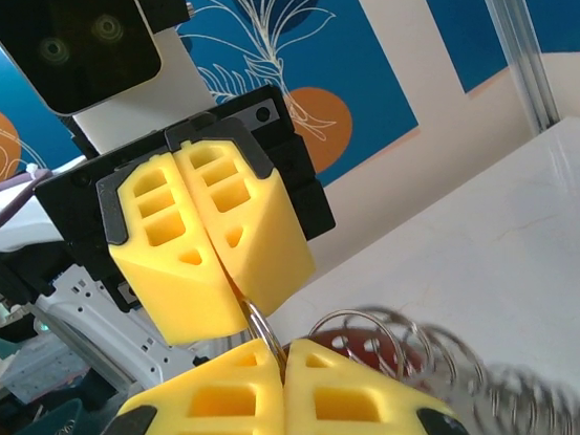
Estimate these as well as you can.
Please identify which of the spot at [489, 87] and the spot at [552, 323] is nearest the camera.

The closer one is the spot at [552, 323].

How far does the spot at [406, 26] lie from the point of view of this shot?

That's 73.5cm.

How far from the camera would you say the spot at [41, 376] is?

80.6cm or so.

